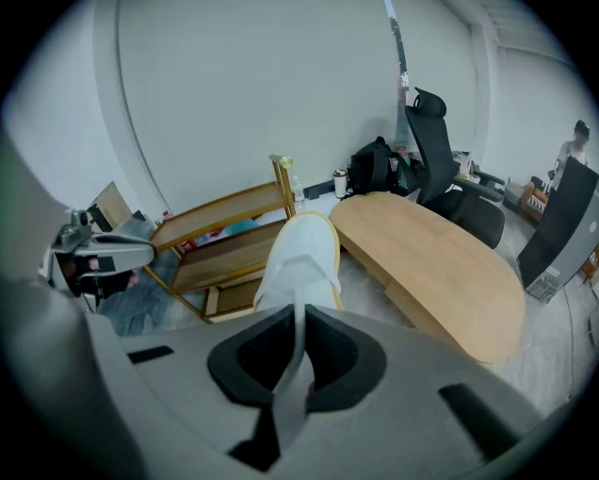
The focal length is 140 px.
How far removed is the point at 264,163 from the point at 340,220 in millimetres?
533

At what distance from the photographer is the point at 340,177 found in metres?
0.842

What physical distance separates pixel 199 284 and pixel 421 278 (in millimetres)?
838

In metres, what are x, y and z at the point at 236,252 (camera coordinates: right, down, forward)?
(-0.296, 0.059, 0.641)

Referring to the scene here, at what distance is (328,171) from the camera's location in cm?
88.9

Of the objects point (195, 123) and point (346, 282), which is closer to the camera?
point (195, 123)

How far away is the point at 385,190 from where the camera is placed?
0.805m

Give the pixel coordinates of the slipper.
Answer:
[299, 258]

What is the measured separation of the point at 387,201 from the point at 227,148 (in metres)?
0.925

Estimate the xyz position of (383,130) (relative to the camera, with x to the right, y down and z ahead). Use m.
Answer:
(0.628, -0.814, 0.802)

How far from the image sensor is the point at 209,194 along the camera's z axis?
0.734m

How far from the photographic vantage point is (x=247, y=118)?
569mm

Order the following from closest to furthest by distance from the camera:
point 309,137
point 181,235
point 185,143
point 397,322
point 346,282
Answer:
point 181,235
point 185,143
point 397,322
point 309,137
point 346,282

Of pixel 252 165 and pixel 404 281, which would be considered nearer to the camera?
pixel 404 281

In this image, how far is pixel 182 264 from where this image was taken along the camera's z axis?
0.634m

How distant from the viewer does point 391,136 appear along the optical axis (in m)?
0.843

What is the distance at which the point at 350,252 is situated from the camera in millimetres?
663

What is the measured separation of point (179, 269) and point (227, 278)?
1.121 ft
